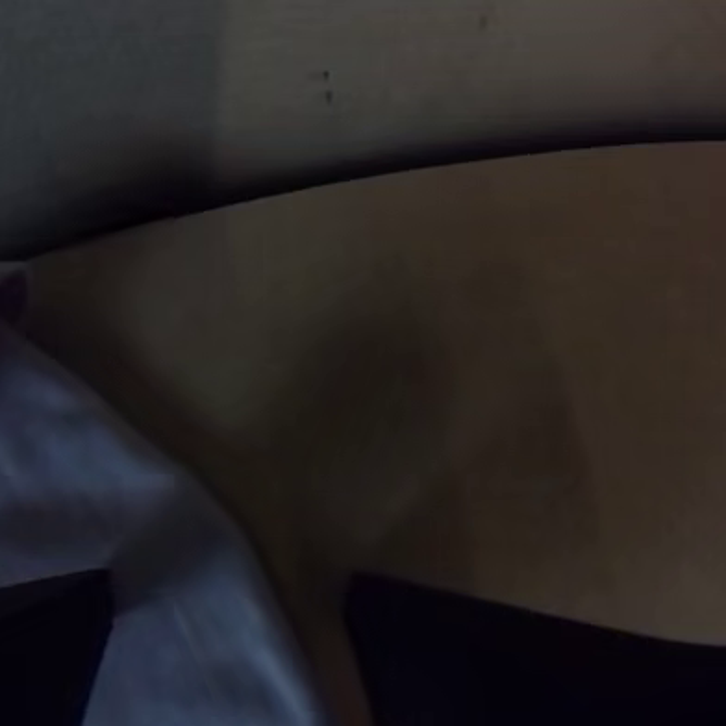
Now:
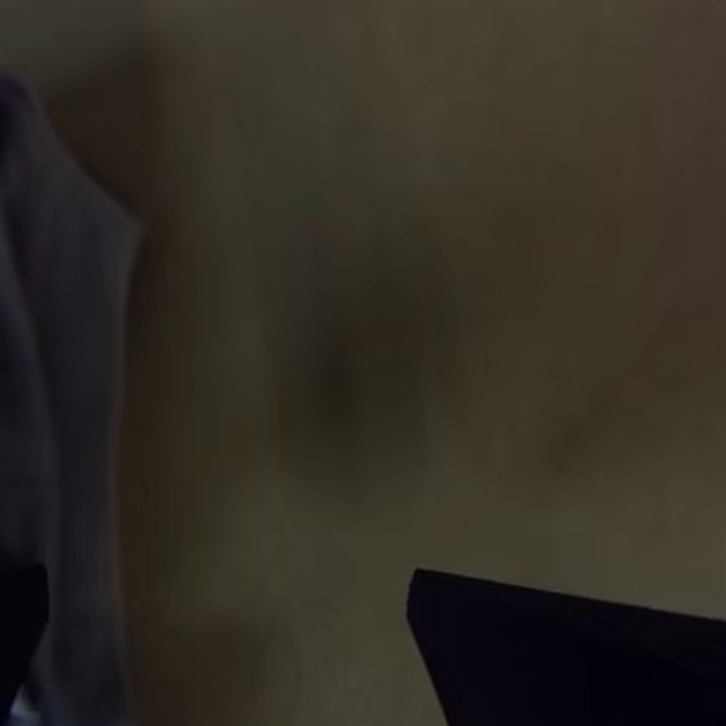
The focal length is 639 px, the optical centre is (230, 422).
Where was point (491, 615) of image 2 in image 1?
on the gripper
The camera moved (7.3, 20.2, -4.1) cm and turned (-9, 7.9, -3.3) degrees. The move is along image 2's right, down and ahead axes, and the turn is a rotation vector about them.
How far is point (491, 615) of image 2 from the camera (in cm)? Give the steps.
Same point in image 1: it moves with the camera, so can't triangulate
Depth ≈ 8.1 cm
